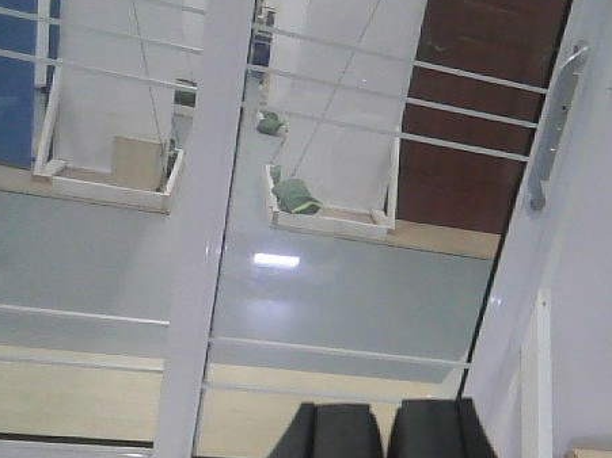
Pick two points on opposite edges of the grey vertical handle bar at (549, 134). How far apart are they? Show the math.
Real size ≈ 32.5 cm
Edge pixels: (530, 206), (576, 42)
Apparent size = √((576 - 530)² + (206 - 42)²) = 170 px
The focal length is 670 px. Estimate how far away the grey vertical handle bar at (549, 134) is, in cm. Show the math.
Depth = focal length × real size / apparent size = 670 × 32.5 / 170 = 128.1 cm
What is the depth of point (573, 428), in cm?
155.6
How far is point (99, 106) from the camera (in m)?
1.182
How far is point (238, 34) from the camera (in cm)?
115.7
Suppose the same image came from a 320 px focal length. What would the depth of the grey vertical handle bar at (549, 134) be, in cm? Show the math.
Depth = focal length × real size / apparent size = 320 × 32.5 / 170 = 61.2 cm
